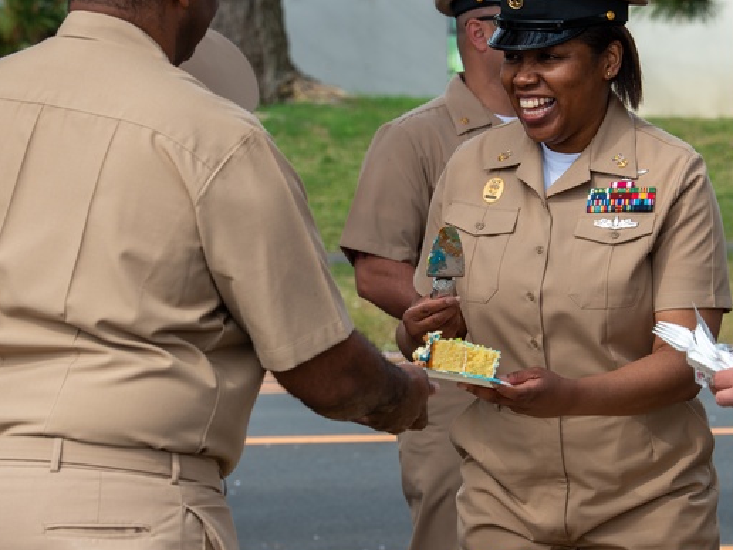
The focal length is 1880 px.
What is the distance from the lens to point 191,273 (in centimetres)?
329

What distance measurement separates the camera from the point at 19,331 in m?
3.27

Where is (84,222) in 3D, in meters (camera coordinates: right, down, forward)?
(-0.49, -0.09, 3.26)

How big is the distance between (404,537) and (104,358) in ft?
18.9

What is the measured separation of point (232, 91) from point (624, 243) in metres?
1.12

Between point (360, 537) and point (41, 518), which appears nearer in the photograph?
point (41, 518)

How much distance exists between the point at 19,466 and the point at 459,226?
6.19 feet

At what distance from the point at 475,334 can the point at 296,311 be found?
1457mm

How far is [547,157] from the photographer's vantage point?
487 cm

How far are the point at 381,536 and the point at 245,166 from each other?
227 inches

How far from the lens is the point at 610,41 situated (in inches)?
188

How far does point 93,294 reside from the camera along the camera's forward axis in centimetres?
323

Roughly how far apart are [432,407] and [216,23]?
14.3 metres

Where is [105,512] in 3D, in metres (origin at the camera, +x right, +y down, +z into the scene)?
(-0.44, 0.40, 3.22)

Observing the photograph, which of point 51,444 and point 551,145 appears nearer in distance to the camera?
point 51,444

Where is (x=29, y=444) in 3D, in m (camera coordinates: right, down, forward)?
(-0.58, 0.29, 3.24)

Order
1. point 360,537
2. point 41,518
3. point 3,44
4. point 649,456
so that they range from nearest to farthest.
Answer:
1. point 41,518
2. point 649,456
3. point 360,537
4. point 3,44

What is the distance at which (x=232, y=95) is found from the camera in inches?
194

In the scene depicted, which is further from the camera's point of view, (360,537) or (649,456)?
(360,537)

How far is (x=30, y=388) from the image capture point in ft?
10.7

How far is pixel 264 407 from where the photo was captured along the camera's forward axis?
40.0ft

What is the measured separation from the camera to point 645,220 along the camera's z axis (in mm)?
4615

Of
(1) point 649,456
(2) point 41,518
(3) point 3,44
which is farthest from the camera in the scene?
(3) point 3,44
